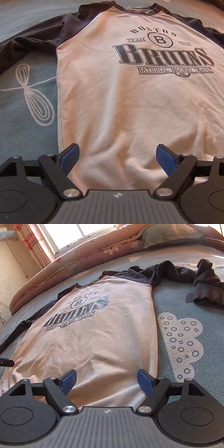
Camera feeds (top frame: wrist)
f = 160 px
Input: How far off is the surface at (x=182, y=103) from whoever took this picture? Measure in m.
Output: 0.224 m
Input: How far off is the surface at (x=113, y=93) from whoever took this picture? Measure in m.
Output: 0.218 m
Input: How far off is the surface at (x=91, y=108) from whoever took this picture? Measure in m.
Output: 0.205 m
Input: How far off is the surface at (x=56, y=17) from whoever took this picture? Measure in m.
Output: 0.332 m
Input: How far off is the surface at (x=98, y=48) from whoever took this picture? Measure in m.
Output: 0.280 m
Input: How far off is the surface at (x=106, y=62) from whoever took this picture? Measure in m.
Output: 0.258 m
